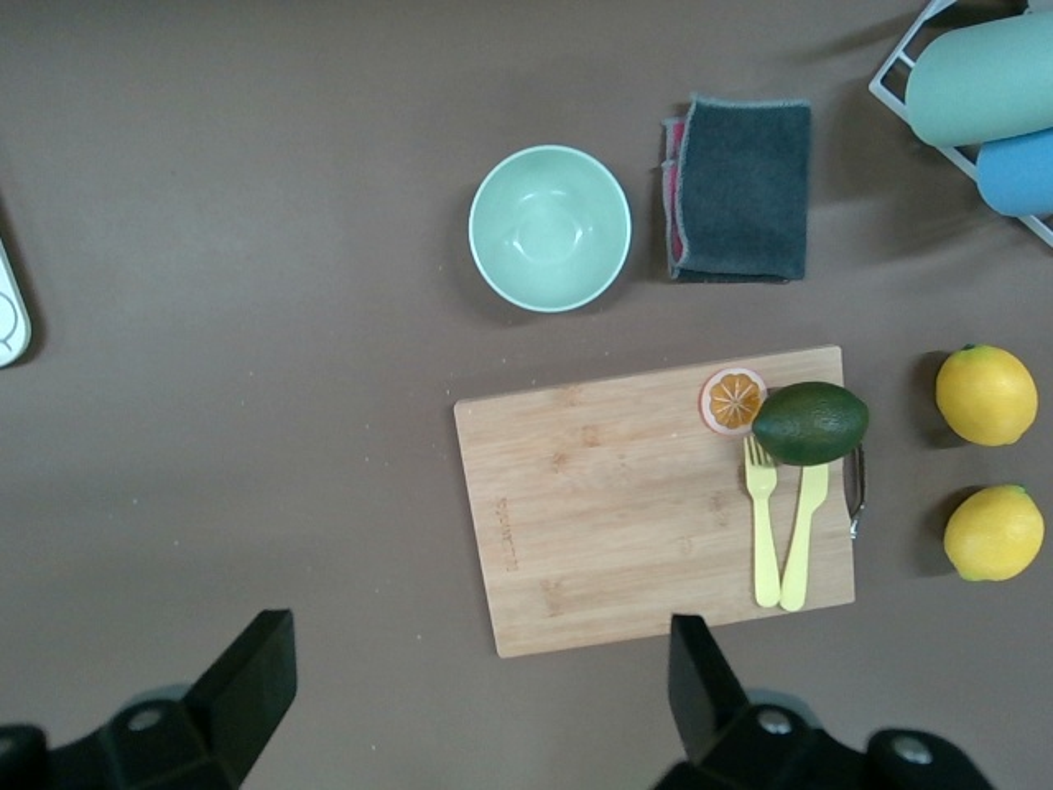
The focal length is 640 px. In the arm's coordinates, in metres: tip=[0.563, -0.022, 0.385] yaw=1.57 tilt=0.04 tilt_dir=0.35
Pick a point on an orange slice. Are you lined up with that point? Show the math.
Orange slice: at (732, 395)
Spot straight below the gripper: (507, 402)
Gap right in the image ~ 0.188 m
Gap up in the image ~ 0.004 m
Image right, in the arm's axes = (cos(yaw), sin(yaw)) = (cos(1.57), sin(1.57)) = (0.001, 1.000)
Image up, in the arm's axes = (-sin(yaw), cos(yaw)) = (-1.000, 0.001)
Move = gap right * image right + gap up * image up = 0.188 * (0.001, 1.000) + 0.004 * (-1.000, 0.001) = (-0.004, 0.188) m
Goal = tip + move = (0.563, -0.022) + (-0.004, 0.188) = (0.559, 0.166) m
Length of the move = sqrt((-0.004)**2 + 0.188**2) = 0.188 m
Lined up (within 0.02 m)? 0.188 >= 0.02, so no
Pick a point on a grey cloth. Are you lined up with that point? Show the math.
Grey cloth: at (741, 193)
Spot straight below the gripper: (507, 402)
Gap right in the image ~ 0.187 m
Gap up in the image ~ 0.166 m
Image right, in the arm's axes = (cos(yaw), sin(yaw)) = (cos(1.57), sin(1.57)) = (0.001, 1.000)
Image up, in the arm's axes = (-sin(yaw), cos(yaw)) = (-1.000, 0.001)
Move = gap right * image right + gap up * image up = 0.187 * (0.001, 1.000) + 0.166 * (-1.000, 0.001) = (-0.166, 0.187) m
Goal = tip + move = (0.563, -0.022) + (-0.166, 0.187) = (0.397, 0.165) m
Length of the move = sqrt((-0.166)**2 + 0.187**2) = 0.250 m
Lined up (within 0.02 m)? 0.250 >= 0.02, so no
